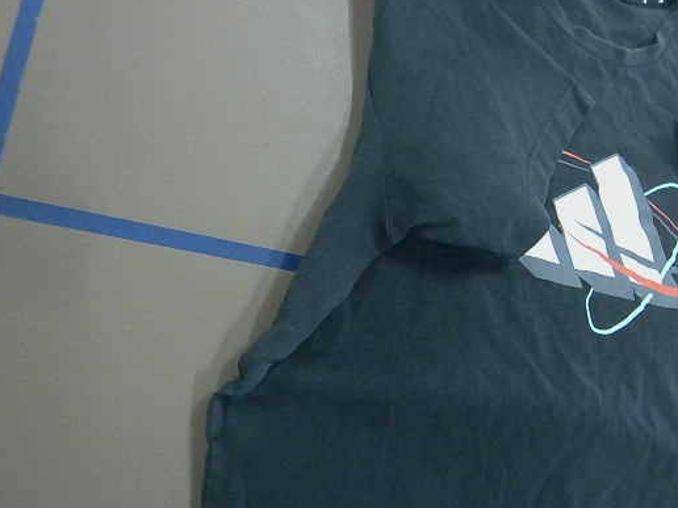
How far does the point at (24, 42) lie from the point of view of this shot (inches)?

In camera coordinates, the point at (24, 42) has a depth of 12.0 in.

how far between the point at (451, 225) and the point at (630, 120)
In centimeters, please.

The point at (630, 120) lies at a distance from the point at (451, 225) of about 22.8 cm.

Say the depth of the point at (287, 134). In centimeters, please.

The point at (287, 134) lies at roughly 36.0 cm from the camera.

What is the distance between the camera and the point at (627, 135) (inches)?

In camera coordinates, the point at (627, 135) has a depth of 19.0 in.

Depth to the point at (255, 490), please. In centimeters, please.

The point at (255, 490) appears at a camera distance of 30.9 cm.

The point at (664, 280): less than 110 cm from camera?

Yes

